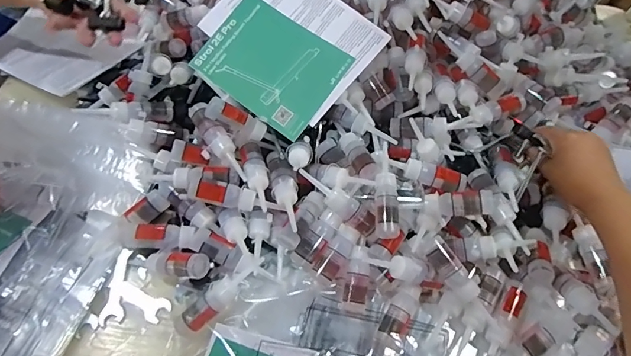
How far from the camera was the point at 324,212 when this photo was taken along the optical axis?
48.6cm

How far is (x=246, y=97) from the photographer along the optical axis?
1.710ft

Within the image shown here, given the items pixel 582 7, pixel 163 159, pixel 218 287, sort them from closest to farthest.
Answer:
pixel 218 287, pixel 163 159, pixel 582 7

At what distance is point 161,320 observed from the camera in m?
0.484

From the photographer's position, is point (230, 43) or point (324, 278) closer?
point (324, 278)

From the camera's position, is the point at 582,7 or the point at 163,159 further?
the point at 582,7

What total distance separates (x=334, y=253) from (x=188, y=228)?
0.543 feet

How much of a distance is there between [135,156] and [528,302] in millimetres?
491

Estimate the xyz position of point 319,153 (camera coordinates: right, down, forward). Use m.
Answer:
(0.006, -0.030, 0.508)

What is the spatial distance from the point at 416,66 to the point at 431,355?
327 mm

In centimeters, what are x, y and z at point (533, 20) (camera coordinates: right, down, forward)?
(32.1, -23.1, 58.9)

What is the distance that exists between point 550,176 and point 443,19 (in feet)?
0.840

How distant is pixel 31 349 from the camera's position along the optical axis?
17.95 inches

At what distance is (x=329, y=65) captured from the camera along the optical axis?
0.502m

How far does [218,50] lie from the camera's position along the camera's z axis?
0.536 m

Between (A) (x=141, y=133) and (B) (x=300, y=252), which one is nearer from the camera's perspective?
(B) (x=300, y=252)

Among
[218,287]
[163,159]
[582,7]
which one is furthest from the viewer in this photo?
[582,7]

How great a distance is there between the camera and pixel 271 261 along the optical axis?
19.86 inches

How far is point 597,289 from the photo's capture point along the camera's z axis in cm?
45.3

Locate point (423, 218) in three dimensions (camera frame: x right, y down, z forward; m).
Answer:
(0.120, 0.045, 0.468)

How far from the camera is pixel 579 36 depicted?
601 mm

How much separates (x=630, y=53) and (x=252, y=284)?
64.2 cm

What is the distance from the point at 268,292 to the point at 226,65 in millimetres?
280
